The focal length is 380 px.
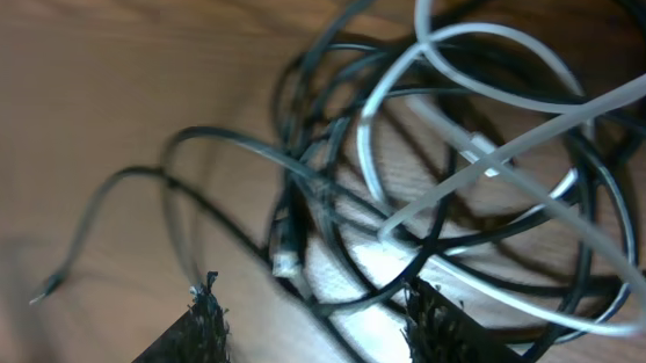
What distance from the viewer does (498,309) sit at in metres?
0.166

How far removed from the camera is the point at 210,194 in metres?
0.223

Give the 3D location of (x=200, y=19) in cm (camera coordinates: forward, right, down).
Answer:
(20.6, -6.9, -9.0)

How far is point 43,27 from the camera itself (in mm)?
265

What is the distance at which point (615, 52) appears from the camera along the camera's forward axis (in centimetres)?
13.6

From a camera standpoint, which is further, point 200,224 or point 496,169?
point 200,224

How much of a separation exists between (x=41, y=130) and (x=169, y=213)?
0.478 ft

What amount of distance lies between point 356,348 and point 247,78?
155 millimetres

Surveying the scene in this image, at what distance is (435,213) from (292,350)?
11.7cm

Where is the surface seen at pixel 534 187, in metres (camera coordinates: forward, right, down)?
(0.153, 0.084, 0.002)

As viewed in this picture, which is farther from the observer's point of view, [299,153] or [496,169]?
[299,153]

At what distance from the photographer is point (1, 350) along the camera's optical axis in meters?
0.378

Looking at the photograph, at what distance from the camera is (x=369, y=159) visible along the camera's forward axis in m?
0.178

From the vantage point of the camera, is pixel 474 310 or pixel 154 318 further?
pixel 154 318

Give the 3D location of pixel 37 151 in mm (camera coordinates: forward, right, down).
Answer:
(293, -232, -25)

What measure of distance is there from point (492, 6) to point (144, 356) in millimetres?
162

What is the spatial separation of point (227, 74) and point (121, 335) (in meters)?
0.223

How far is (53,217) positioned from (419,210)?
294 mm

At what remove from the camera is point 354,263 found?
191 mm

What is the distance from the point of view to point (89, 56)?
0.249 m

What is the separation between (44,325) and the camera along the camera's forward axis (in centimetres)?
33.3

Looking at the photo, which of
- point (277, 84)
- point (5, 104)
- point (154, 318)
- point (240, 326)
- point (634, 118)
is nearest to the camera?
point (634, 118)

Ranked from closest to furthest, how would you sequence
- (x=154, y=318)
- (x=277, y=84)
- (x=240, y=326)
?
(x=277, y=84), (x=240, y=326), (x=154, y=318)
